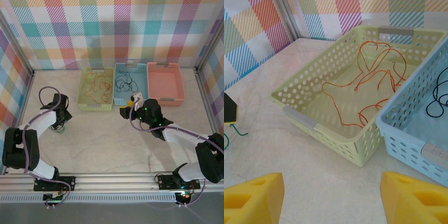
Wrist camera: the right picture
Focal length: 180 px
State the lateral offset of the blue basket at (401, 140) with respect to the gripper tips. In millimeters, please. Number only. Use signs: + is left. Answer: -79
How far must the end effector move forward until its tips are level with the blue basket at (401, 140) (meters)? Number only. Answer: 0.10
